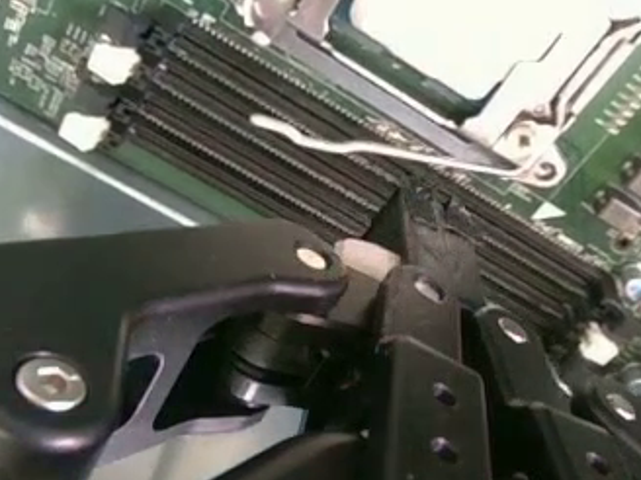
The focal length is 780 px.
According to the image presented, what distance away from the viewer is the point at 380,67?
191 mm

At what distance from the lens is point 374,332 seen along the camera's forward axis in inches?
4.30

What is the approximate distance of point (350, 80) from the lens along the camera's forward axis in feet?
0.639

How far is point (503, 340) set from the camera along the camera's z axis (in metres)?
0.118

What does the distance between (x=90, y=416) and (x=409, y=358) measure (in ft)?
0.133

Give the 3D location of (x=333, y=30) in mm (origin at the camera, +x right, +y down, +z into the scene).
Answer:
(3, -50, 187)

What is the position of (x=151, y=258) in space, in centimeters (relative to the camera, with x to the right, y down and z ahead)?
(-2.0, 0.2, 9.4)

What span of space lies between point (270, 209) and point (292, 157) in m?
0.016

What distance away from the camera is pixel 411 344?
0.324 ft

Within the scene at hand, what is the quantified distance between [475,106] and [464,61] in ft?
0.043

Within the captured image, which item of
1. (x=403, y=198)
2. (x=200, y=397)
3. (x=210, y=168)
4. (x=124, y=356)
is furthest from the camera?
(x=210, y=168)

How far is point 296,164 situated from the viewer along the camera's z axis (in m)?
0.210

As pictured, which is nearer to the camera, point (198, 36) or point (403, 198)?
point (403, 198)

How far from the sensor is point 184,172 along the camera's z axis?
0.212 meters

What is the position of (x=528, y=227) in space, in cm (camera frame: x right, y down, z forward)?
(5.7, -0.3, 21.1)

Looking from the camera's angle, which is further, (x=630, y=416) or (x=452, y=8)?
(x=452, y=8)

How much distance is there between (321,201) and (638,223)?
0.281ft

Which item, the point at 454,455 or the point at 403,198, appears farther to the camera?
the point at 403,198

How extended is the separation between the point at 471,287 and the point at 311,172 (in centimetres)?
8.7

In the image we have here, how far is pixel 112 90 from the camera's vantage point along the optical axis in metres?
0.190

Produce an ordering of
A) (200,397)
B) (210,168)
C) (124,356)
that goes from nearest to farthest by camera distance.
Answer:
(124,356) < (200,397) < (210,168)

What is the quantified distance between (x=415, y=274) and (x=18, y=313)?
0.209 feet

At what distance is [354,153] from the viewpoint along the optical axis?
0.668ft
